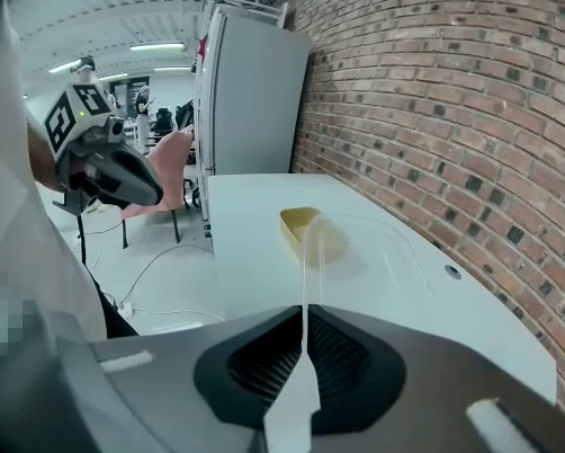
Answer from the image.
Query: Is a grey cabinet in the frame? (Y/N)
Result: Y.
Query: Is it the case that pixel x=191, y=314 is closer to the camera than pixel x=355, y=302? (Y/N)
Result: N.
